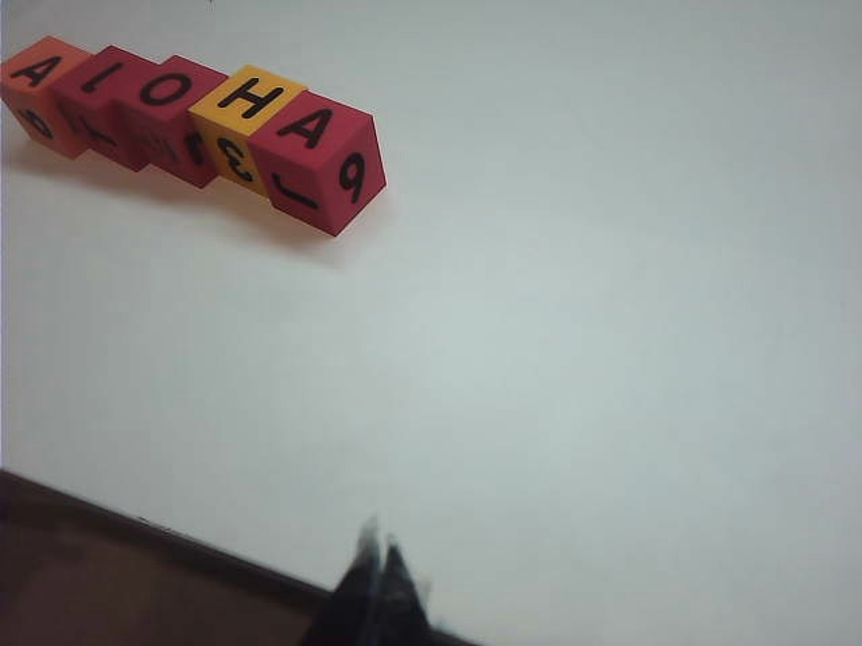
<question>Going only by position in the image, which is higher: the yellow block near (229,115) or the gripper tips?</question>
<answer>the yellow block near (229,115)</answer>
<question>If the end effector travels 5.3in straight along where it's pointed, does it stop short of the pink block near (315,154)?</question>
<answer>yes</answer>
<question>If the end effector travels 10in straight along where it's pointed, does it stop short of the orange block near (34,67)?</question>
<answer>yes</answer>
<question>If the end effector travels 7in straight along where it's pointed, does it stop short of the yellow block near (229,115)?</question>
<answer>yes</answer>
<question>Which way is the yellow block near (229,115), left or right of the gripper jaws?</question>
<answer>left</answer>
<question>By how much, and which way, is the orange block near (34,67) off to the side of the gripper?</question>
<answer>left: 257mm</answer>
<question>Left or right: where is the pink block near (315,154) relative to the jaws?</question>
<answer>left</answer>
